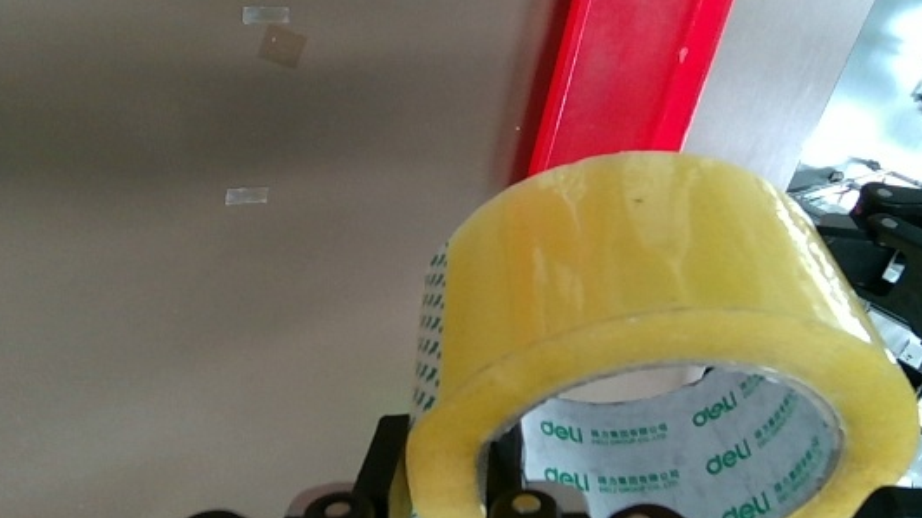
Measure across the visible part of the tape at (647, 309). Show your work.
Physical size ≈ 9.4 cm
Edge pixels: (418, 358), (889, 358)
Apparent size = 889 - 418 = 471 px
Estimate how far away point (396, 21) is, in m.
0.517
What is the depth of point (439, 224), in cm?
65.6
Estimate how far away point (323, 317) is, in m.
0.604
